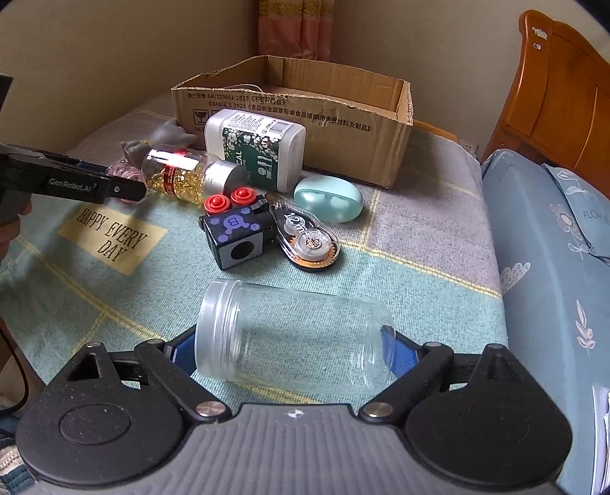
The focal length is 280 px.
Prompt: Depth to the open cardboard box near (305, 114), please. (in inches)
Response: 9.4 inches

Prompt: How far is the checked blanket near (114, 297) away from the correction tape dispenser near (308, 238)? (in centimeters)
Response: 15.2 centimeters

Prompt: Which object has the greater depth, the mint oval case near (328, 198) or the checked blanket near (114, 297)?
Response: The mint oval case

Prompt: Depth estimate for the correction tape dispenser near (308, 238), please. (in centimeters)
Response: 21.0 centimeters

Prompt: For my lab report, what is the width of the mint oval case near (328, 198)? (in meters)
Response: 0.060 meters

